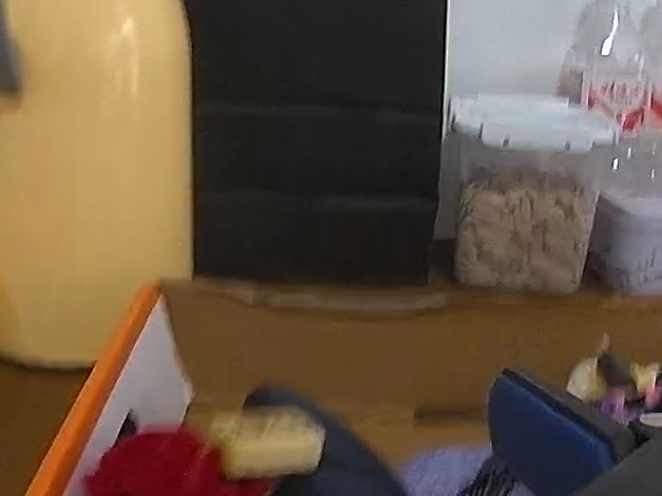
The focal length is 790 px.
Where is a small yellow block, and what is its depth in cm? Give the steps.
Position in the image: (259, 444)
Edges: (215, 446), (323, 440)
Size in the image = √((323 − 215)² + (446 − 440)²) = 108 px
Physical size ≈ 3.4 cm
Distance = focal length × physical size / size in the image = 790 × 3.4 / 108 = 24.9 cm
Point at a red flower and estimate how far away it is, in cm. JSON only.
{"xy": [159, 488], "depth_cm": 22.2}
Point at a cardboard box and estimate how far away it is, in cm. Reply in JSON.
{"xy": [412, 363], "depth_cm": 37.8}
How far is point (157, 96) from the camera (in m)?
0.427
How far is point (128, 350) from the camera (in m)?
0.315
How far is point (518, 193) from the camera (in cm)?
52.7
